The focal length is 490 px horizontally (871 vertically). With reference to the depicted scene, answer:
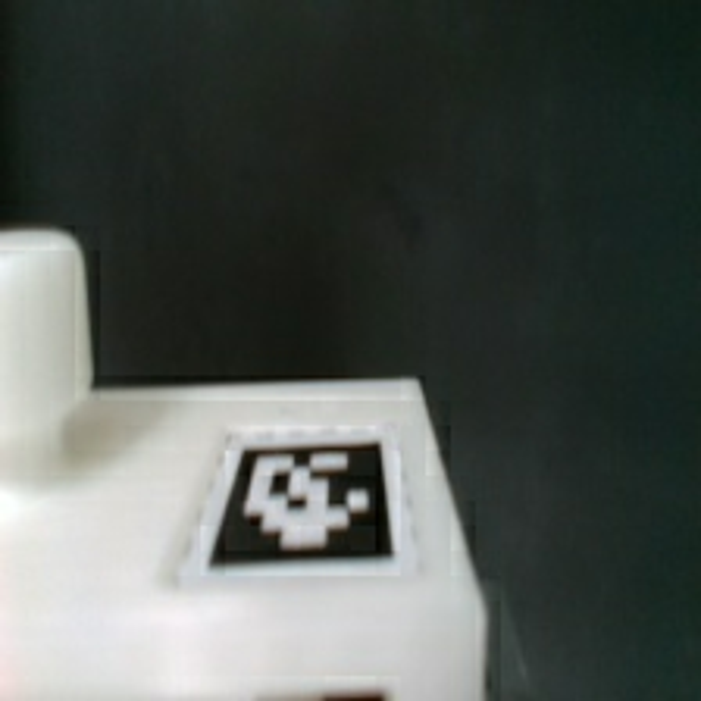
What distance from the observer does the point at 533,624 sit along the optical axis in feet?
0.492

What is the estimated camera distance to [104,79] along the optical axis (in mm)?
122

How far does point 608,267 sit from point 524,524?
4.7cm

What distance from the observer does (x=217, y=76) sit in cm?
12.3

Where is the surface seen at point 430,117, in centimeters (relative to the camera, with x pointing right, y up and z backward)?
(1.9, 3.3, -12.6)

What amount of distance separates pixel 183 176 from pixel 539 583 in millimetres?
120

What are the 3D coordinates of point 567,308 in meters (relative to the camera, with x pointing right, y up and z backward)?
(0.058, 0.006, -0.135)

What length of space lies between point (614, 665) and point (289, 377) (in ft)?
0.368

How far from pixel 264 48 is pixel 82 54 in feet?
0.145

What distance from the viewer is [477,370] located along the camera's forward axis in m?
0.137

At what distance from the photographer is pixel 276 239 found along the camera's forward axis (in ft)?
0.425

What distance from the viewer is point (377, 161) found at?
5.01 inches

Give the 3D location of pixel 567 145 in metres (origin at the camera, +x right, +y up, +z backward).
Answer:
(0.055, 0.029, -0.128)

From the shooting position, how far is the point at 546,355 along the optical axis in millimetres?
137

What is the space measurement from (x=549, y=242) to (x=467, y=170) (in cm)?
2.5

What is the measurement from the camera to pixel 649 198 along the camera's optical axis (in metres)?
0.131

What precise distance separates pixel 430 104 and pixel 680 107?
0.065m

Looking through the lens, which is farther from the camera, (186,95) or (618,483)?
(618,483)

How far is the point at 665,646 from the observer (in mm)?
153
